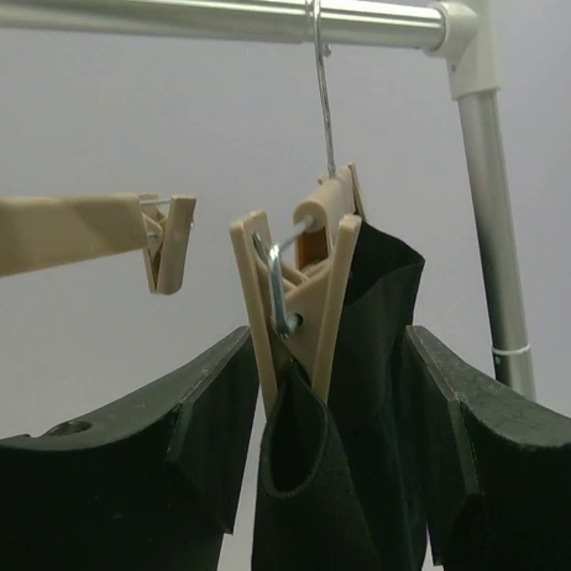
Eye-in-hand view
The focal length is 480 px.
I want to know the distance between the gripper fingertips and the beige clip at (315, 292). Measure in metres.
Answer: About 0.039 meters.
